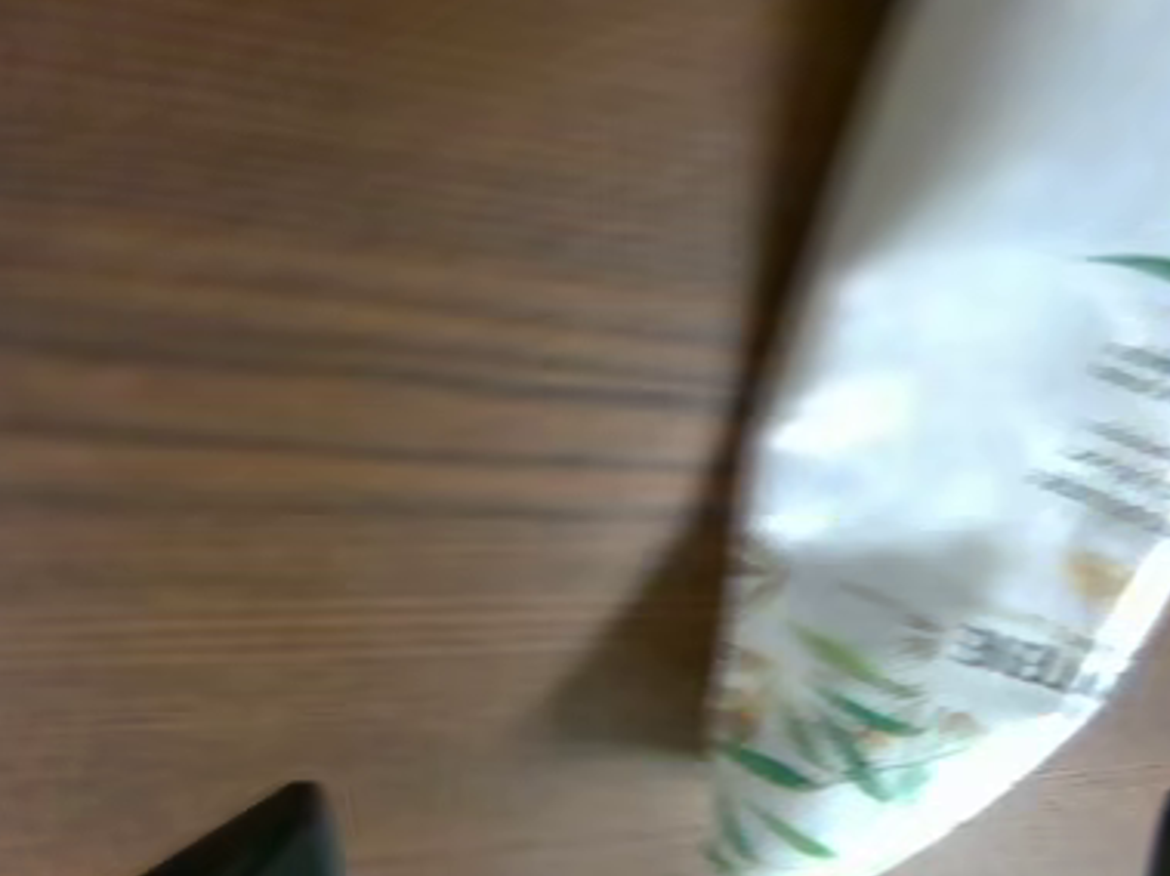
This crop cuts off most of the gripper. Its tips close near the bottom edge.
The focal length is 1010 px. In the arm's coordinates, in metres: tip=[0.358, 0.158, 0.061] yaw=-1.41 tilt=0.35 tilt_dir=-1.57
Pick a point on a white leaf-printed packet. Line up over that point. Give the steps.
White leaf-printed packet: at (1134, 97)
Going straight down, the gripper lands at: (582, 507)
Gap right in the image: about 0.062 m
Gap up in the image: about 0.060 m
Image right, in the arm's axes = (cos(yaw), sin(yaw)) = (cos(-1.41), sin(-1.41)) = (0.160, -0.987)
Image up, in the arm's axes = (-sin(yaw), cos(yaw)) = (0.987, 0.160)
Move = gap right * image right + gap up * image up = 0.062 * (0.160, -0.987) + 0.060 * (0.987, 0.160) = (0.069, -0.052) m
Target = tip + move = (0.358, 0.158) + (0.069, -0.052) = (0.427, 0.106) m
Distance to move = sqrt(0.069^2 + (-0.052)^2) = 0.086 m
Already lined up (within 0.02 m)? 0.086 >= 0.02, so no
